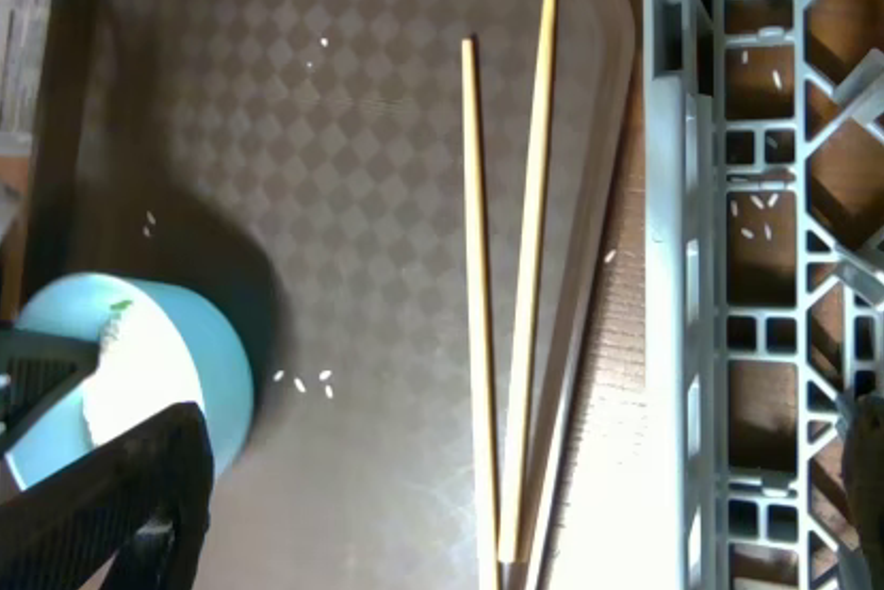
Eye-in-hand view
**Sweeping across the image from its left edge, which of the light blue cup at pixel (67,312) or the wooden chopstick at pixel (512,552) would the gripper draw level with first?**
the light blue cup

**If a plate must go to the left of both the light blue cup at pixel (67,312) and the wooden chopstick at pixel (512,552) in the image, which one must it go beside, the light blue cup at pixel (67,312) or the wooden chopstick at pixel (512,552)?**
the light blue cup

